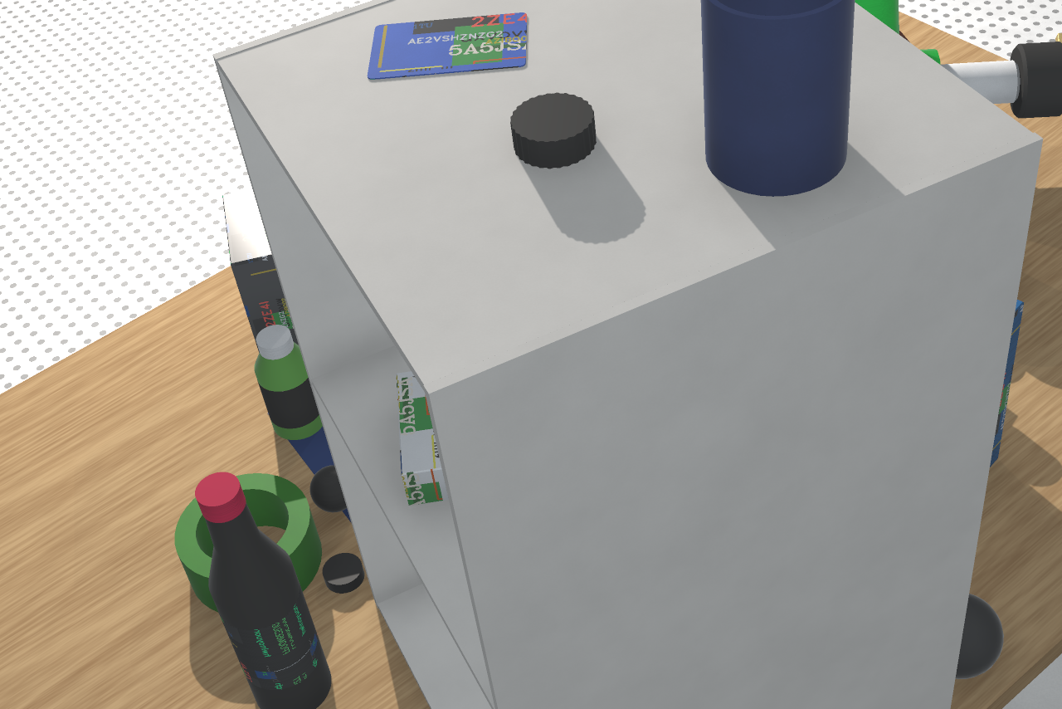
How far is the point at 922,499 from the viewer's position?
847 millimetres

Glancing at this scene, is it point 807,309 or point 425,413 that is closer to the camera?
point 807,309

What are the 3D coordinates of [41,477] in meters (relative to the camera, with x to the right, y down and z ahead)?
(-0.439, 0.110, 1.326)

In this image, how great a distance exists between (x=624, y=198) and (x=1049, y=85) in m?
0.87

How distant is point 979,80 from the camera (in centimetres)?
144.1

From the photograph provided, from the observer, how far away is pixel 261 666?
1.07m

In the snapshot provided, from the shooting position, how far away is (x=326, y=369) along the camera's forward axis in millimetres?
1004

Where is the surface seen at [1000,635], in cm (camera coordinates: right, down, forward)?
(33.3, 19.9, 105.1)

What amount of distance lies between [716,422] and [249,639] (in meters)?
0.47

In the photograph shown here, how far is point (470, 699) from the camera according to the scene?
1.10 meters

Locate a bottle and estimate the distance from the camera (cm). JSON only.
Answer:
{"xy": [261, 603], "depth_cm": 102.1}

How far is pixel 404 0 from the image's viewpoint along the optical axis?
85.3cm

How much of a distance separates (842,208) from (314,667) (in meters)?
0.60

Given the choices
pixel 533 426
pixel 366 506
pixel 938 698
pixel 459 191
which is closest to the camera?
pixel 533 426

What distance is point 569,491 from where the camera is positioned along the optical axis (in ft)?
2.29

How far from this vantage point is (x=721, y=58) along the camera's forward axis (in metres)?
0.65

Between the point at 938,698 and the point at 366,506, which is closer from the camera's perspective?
the point at 938,698

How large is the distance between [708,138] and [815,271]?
8.0 centimetres
